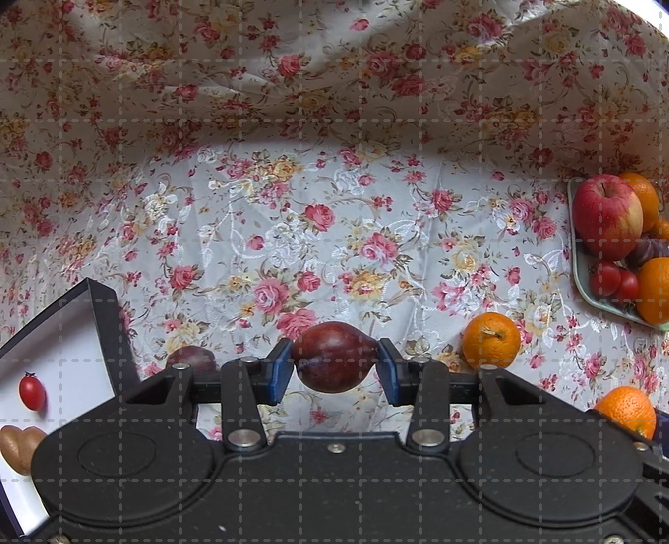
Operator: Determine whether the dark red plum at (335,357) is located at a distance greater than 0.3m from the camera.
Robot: no
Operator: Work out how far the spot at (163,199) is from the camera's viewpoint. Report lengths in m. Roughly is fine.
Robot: The camera is 0.27m from the spot at (163,199).
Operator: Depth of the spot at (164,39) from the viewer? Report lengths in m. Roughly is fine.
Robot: The camera is 0.20m from the spot at (164,39).
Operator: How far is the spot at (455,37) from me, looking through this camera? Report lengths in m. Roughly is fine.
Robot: It's 0.18m away.
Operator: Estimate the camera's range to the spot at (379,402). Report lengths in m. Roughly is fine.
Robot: Its depth is about 0.20m.
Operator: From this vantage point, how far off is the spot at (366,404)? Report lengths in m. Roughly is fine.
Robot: It's roughly 0.20m from the lens.
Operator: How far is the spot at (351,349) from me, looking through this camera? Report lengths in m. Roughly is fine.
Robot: Looks like 0.13m.
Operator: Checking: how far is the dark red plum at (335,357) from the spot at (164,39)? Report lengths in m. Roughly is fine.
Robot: My estimate is 0.31m.
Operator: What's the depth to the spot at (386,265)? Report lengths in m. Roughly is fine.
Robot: About 0.24m from the camera.
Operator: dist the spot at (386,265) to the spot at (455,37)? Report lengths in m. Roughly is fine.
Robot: Best guess: 0.20m.
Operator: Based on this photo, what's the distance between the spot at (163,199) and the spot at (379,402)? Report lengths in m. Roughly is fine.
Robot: ~0.26m
